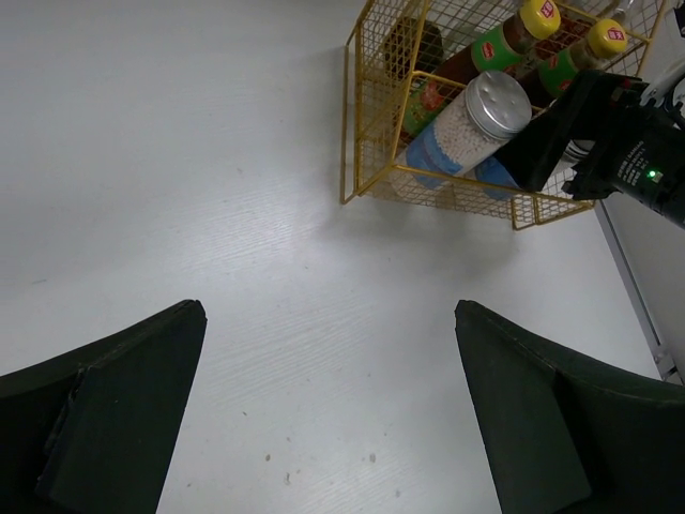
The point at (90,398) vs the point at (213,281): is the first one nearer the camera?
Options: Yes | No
Yes
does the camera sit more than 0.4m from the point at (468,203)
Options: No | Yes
Yes
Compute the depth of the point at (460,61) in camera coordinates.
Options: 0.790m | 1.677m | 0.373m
0.373m
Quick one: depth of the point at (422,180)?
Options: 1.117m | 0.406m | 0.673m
0.406m
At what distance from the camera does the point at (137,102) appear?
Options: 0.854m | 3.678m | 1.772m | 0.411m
0.411m
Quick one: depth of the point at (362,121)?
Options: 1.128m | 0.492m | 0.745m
0.492m
